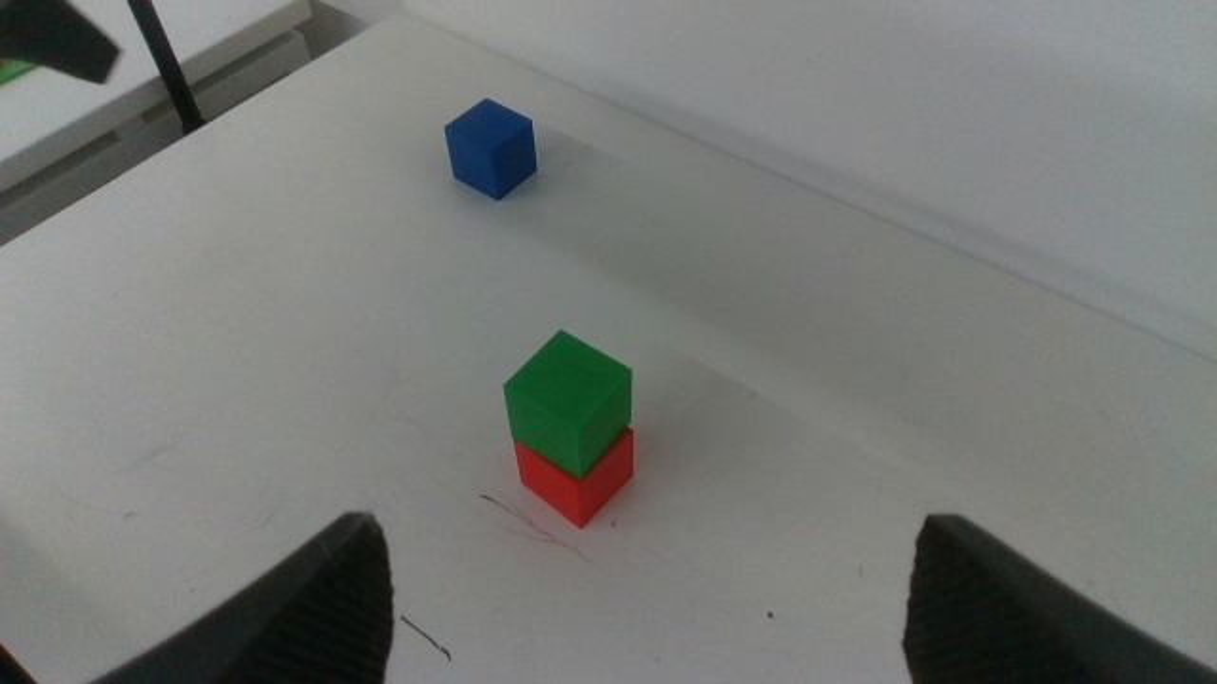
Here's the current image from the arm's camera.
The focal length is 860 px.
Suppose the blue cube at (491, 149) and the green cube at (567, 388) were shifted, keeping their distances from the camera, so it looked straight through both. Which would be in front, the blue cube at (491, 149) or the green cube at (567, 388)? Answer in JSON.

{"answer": "the green cube"}

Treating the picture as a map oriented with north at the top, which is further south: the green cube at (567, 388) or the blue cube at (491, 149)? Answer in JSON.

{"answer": "the green cube"}

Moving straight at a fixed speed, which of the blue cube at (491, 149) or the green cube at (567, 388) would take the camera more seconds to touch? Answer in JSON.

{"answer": "the blue cube"}

